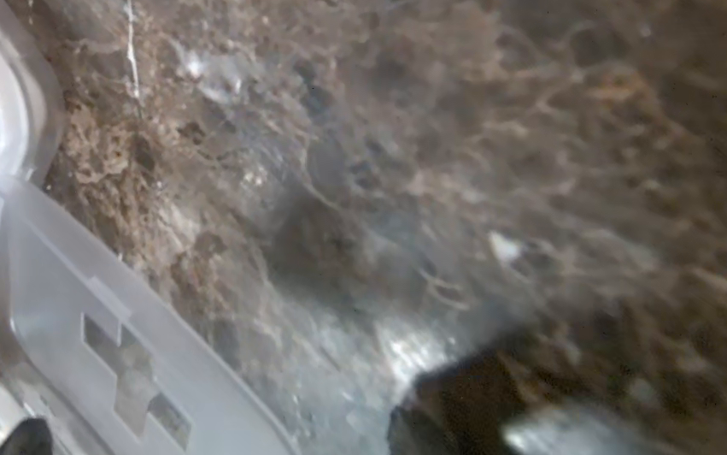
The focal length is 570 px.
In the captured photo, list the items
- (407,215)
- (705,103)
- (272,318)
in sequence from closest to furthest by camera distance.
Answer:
1. (705,103)
2. (407,215)
3. (272,318)

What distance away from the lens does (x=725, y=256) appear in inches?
3.12

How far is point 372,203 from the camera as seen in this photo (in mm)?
97

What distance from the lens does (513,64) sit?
0.08 m

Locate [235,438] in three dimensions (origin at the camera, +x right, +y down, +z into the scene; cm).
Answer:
(-2.9, 4.2, 13.1)

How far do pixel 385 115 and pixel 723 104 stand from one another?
39mm

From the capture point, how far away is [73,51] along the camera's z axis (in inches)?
4.66

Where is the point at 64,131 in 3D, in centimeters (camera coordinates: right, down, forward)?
(-7.3, -2.1, 12.8)

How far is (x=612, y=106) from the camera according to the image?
0.255 ft

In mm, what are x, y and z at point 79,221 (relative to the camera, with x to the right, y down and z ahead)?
(-72, 0, 136)

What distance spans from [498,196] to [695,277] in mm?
23

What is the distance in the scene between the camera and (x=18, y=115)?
4.48 inches

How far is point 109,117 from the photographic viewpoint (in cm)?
11.9

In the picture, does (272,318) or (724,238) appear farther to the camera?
(272,318)

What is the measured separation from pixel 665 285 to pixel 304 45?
0.185 ft

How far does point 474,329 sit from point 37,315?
12.1cm

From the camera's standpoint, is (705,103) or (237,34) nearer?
(705,103)

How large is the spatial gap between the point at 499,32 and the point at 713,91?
23 millimetres

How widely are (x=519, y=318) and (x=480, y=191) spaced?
0.02 metres

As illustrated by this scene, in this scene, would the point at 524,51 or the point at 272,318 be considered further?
the point at 272,318

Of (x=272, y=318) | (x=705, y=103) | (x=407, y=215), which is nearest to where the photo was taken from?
(x=705, y=103)

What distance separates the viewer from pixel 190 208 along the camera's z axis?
11.6cm

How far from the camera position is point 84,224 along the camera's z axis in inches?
5.35
